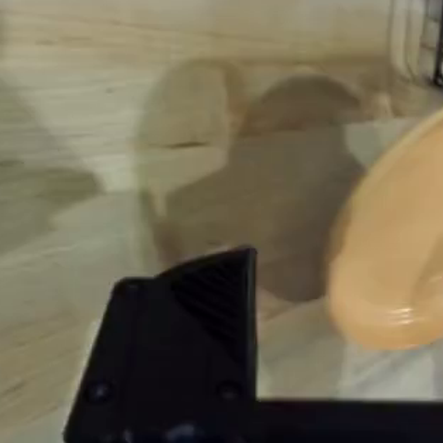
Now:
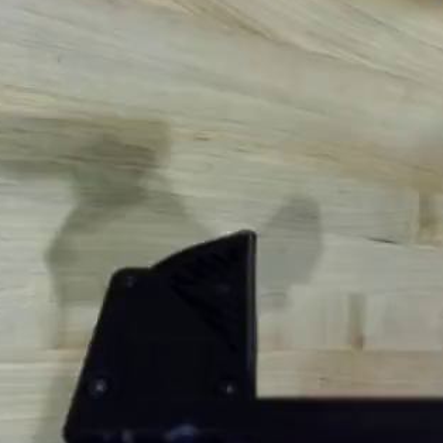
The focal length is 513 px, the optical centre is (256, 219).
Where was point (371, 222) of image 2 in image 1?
[164, 124]
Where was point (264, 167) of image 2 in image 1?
out of view
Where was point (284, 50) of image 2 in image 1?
out of view
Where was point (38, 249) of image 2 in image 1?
out of view
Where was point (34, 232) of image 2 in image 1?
out of view
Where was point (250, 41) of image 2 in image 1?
out of view
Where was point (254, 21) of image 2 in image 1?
out of view
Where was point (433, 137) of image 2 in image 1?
out of view
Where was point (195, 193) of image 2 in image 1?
out of view
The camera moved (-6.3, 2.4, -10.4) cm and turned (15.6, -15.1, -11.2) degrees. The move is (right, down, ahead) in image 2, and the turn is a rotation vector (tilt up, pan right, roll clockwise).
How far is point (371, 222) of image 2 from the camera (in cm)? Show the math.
Same point in image 1: (164, 124)
Lens distortion: small
With the camera's turn undone = (164, 124) rotated by (-15.6, 15.1, 11.2) degrees = (307, 263)
Disparity in x = 307 - 371 = -64 px
Pixels from centre = 307 - 256 = 51 px
Depth = (focal length × move right - pixels from centre × move ahead) / disparity = (513 × (-6.3) - 51 × (-10.4)) / (-64) = (-3231.9 - (-530.4)) / (-64) = -2701.5 / (-64) = 42.2 cm
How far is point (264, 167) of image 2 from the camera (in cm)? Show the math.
Same point in image 1: out of view, so can't triangulate
Depth ≈ 38.0 cm
